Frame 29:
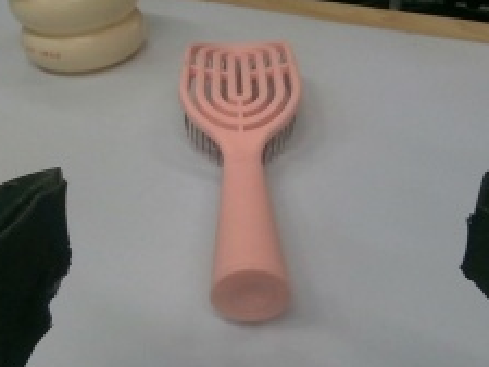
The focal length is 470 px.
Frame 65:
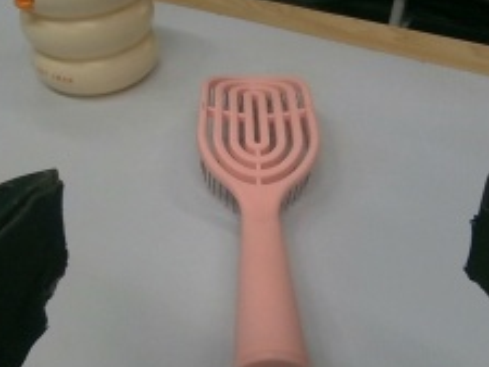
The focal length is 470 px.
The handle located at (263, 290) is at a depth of 21 centimetres.
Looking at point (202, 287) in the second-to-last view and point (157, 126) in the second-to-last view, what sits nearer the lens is point (202, 287) in the second-to-last view.
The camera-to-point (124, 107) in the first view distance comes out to 33 centimetres.
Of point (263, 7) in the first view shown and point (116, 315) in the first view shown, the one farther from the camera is point (263, 7) in the first view shown.
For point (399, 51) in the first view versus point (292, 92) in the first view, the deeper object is point (399, 51) in the first view.
